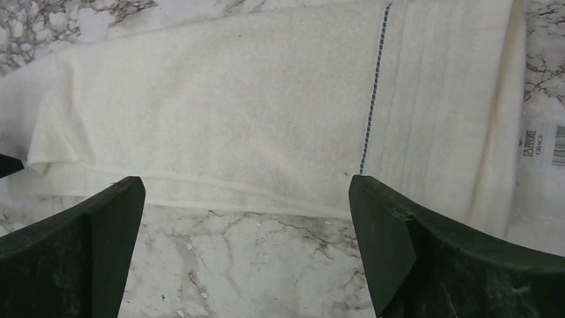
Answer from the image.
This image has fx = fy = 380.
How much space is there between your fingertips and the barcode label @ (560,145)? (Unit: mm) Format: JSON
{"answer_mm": 184}
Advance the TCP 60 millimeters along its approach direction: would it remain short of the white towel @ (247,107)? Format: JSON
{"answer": true}
